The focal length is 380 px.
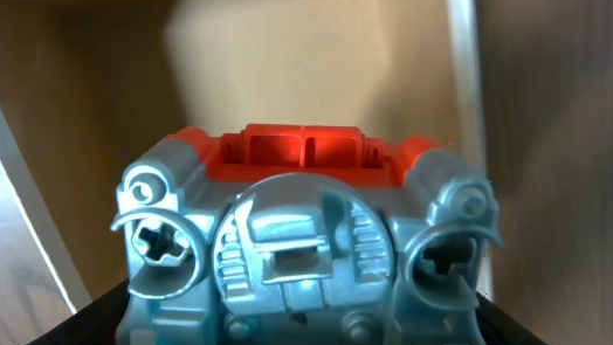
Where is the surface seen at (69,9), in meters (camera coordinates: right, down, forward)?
(-0.135, -0.093, 0.209)

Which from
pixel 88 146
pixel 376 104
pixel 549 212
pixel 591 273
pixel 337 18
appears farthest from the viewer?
pixel 591 273

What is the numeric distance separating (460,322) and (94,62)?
0.24 metres

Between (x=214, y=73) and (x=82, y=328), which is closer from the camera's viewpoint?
(x=82, y=328)

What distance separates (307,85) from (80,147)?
0.447ft

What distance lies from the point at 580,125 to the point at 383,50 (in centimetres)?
15.7

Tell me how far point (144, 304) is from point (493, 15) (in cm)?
25.9

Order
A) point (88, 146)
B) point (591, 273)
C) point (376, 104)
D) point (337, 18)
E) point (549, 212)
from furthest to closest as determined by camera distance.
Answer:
point (591, 273)
point (549, 212)
point (376, 104)
point (337, 18)
point (88, 146)

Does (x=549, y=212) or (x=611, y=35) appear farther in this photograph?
(x=549, y=212)

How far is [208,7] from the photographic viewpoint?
0.724 feet

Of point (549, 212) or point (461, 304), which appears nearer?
point (461, 304)

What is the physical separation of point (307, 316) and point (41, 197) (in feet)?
0.50

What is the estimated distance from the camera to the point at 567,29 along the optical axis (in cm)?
25.0

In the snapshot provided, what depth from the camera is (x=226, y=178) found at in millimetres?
80

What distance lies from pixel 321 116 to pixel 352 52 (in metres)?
0.04

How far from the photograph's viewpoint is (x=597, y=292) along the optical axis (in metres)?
0.33

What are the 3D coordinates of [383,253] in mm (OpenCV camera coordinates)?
(13, 14, 68)

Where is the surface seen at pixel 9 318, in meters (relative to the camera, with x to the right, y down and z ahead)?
(-0.220, 0.109, 0.274)

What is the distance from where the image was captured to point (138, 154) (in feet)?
0.80

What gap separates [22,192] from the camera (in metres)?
0.16

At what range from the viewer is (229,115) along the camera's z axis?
0.795 ft

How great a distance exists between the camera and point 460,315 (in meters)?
0.07

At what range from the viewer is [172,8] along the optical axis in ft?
0.72
